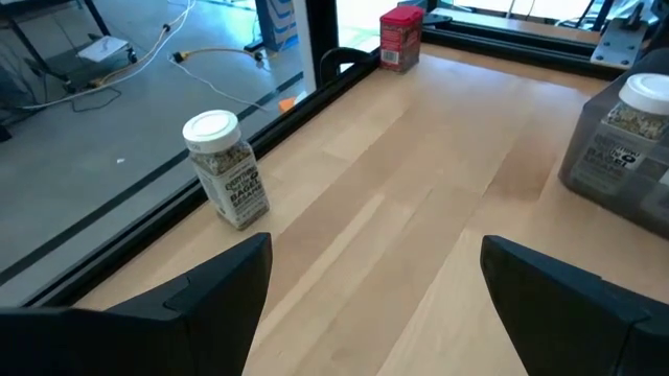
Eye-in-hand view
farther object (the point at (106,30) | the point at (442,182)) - The point at (106,30)
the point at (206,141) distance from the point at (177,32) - 137.2 inches
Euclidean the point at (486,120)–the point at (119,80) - 113.4 inches
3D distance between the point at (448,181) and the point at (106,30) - 135.6 inches
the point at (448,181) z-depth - 14.3 inches
